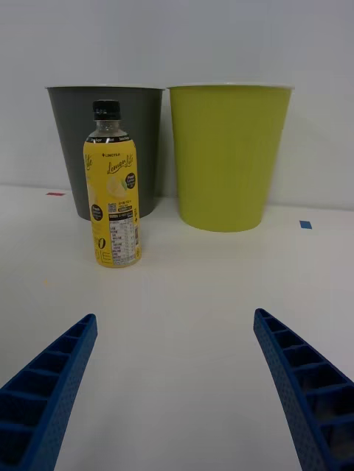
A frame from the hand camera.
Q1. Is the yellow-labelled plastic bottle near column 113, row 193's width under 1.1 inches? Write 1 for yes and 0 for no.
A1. 0

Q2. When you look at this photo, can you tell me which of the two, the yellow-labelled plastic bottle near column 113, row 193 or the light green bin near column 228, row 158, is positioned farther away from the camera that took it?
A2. light green bin

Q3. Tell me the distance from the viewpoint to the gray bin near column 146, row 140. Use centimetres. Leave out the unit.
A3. 49

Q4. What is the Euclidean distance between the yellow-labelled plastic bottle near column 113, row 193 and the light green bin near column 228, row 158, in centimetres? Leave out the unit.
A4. 19

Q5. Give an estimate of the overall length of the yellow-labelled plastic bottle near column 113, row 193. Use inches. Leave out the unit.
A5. 8

